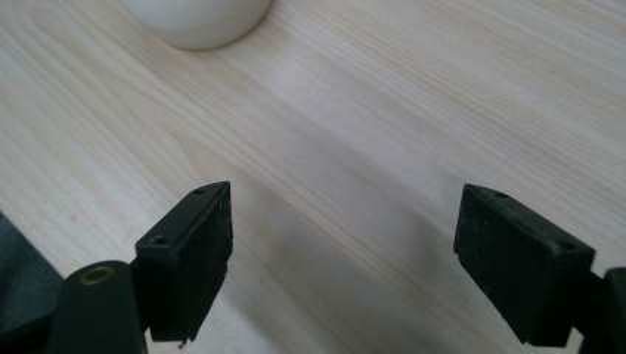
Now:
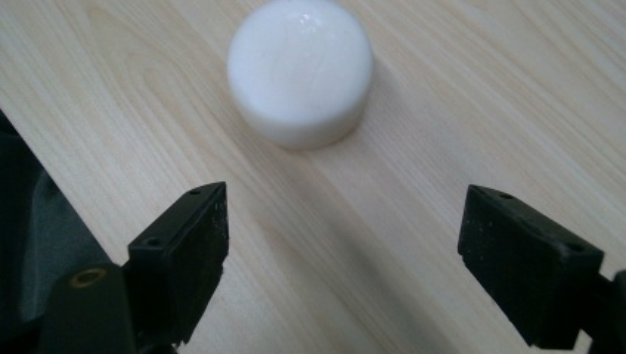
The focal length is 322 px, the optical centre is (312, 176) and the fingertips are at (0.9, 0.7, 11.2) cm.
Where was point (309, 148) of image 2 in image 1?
[218, 45]
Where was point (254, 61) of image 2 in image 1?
out of view
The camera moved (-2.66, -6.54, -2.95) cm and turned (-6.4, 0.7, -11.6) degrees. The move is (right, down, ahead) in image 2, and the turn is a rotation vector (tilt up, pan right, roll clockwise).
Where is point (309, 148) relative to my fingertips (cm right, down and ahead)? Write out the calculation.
Same point in image 1: (218, 45)
Lens distortion: small
Corrected for the turn = (218, 45) rotated by (6.4, -0.7, 11.6) degrees = (242, -18)
Parallax in y = -18 - 148 = -166 px
Pixels from centre = -18 - 176 = -194 px
Depth = (focal length · move down - pixels from centre · move ahead) / parallax = (322 · (-6.54) - (-194) · (-2.95)) / (-166) = (-2105.88 - 572.3) / (-166) = -2678.18 / (-166) = 16.1 cm
Right of the camera = (x - centre x) · depth / focal length = (309 - 312) · 16.1 / 322 = -0.2 cm
Down from the camera = (y - centre y) · depth / focal length = (148 - 176) · 16.1 / 322 = -1.4 cm
From the fingertips = (right, down, depth) - fingertips = (-0.2, -1.4, 16.1) - (0.9, 0.7, 11.2) = (-1.1, -2.1, 4.9) cm
Between the fingers? no
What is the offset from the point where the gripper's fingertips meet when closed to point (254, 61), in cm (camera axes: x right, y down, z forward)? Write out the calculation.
Same point in image 1: out of view, so can't triangulate
Depth by eye ≈ 13.6 cm
Right of the camera = (x - centre x) · depth / focal length = (254 - 312) · 13.6 / 322 = -2.4 cm
Down from the camera = (y - centre y) · depth / focal length = (61 - 176) · 13.6 / 322 = -4.9 cm
From the fingertips = (right, down, depth) - fingertips = (-2.4, -4.9, 13.6) - (0.9, 0.7, 11.2) = (-3.3, -5.6, 2.4) cm
Between the fingers? no
